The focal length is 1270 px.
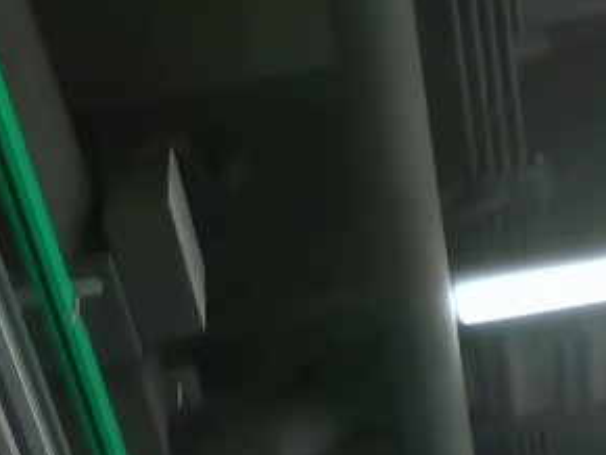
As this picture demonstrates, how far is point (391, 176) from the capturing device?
2.582 m

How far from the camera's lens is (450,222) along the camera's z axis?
2.895m

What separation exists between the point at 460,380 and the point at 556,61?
2.408 feet

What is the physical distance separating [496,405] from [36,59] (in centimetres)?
135.0

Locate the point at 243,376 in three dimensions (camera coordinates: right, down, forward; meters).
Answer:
(-0.157, 0.391, 3.365)

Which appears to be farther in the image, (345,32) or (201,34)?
(201,34)

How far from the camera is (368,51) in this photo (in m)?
2.439

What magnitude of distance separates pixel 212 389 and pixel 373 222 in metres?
0.930

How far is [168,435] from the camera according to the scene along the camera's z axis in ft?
9.651

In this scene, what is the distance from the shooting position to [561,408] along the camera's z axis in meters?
3.038

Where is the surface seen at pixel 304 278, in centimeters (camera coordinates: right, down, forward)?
(0.2, 13.0, 325.4)

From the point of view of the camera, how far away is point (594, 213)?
3.066 meters

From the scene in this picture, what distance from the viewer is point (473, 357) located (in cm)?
296.4

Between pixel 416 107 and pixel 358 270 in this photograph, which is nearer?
pixel 416 107

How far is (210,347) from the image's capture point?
332.0 centimetres

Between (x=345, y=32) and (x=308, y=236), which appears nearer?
(x=345, y=32)

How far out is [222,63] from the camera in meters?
2.923

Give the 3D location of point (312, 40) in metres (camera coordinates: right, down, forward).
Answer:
(0.023, -0.430, 2.915)

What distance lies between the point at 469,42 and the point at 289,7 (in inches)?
16.59

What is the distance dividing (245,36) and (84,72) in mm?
384

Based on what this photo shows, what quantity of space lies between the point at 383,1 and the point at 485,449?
1632 mm
